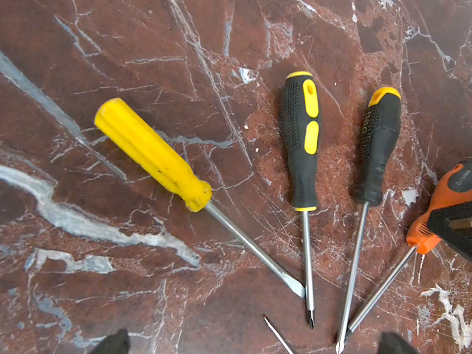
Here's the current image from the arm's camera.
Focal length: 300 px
### From the camera's view, is it untrue that the orange-and-black-handled screwdriver seen at x=461, y=186 is not to the right of the yellow-handled screwdriver seen at x=298, y=117?
yes

### If the robot visits the orange-and-black-handled screwdriver seen at x=461, y=186 first and then the yellow-handled screwdriver seen at x=298, y=117, which way does it travel between them, right or left?
left

